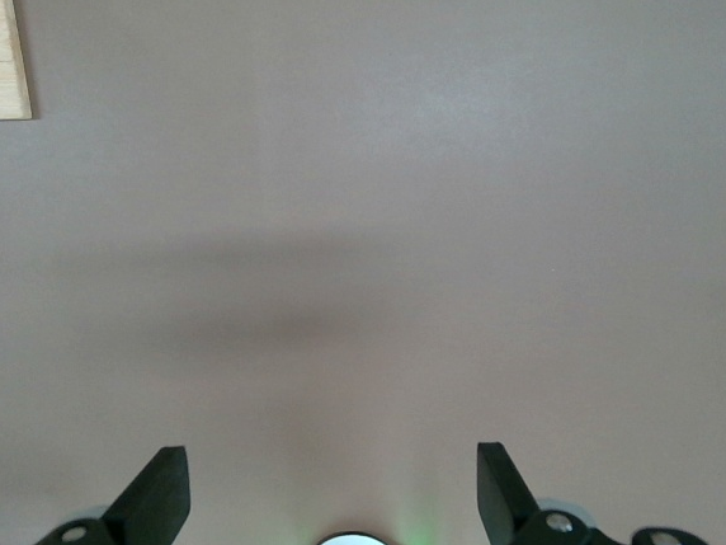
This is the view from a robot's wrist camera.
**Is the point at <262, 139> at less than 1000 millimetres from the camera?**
Yes

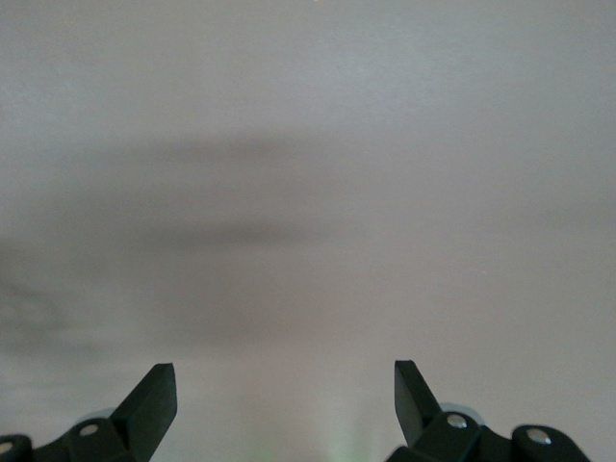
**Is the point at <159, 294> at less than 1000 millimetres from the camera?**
Yes

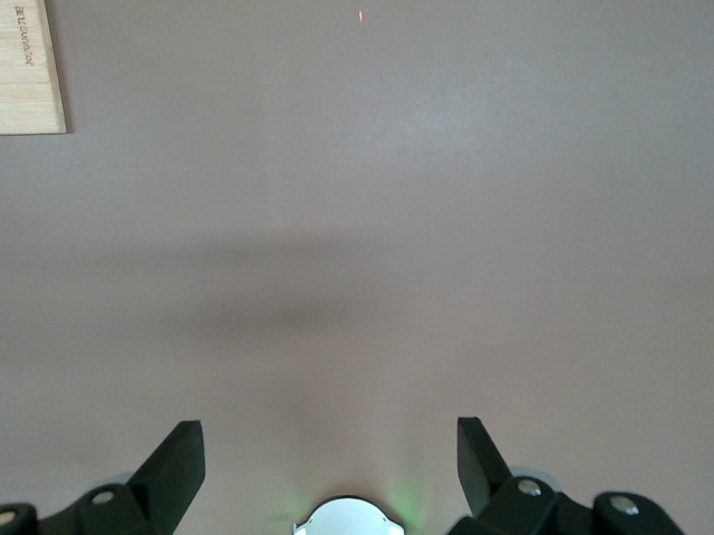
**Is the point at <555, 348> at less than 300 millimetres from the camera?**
No

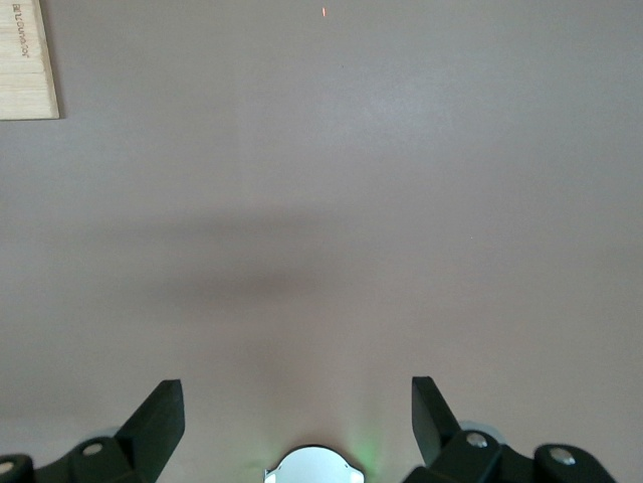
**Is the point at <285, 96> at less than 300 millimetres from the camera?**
No

